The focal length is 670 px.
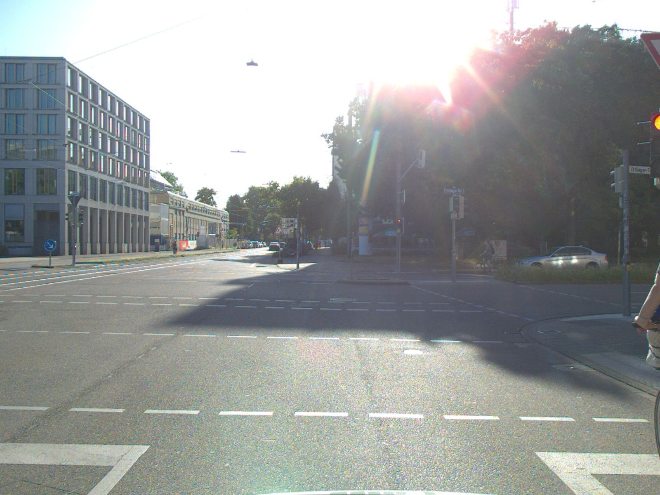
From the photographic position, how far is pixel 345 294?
20439 millimetres

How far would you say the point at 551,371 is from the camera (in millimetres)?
8627

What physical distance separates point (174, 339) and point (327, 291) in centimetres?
1051

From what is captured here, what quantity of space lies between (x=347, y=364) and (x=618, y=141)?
1549 inches

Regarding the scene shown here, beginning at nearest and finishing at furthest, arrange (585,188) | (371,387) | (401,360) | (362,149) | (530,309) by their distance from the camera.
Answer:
(371,387) < (401,360) < (530,309) < (585,188) < (362,149)

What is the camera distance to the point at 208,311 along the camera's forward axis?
15160 millimetres

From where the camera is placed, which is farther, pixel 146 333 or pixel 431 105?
pixel 431 105

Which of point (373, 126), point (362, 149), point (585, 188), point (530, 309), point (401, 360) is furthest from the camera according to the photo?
point (373, 126)

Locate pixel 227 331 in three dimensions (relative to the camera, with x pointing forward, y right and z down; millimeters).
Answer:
(11989, -1828, 1442)

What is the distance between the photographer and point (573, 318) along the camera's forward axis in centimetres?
1429

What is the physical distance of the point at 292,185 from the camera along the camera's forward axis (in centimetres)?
7942

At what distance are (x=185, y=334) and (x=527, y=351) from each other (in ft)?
18.5

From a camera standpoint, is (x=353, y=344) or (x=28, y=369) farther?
(x=353, y=344)

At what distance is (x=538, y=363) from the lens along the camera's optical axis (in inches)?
367

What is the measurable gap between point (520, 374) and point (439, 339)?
322cm

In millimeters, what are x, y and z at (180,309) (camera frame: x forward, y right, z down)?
(15435, -3433, 1360)

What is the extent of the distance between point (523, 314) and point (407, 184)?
29769mm

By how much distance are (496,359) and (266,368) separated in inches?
130

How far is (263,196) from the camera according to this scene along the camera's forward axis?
3103 inches

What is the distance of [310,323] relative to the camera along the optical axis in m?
13.4

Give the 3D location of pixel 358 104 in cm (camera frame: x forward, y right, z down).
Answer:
(5096, 218, -1043)

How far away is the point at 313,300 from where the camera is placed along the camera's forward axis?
1846 cm

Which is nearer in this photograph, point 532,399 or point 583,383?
point 532,399
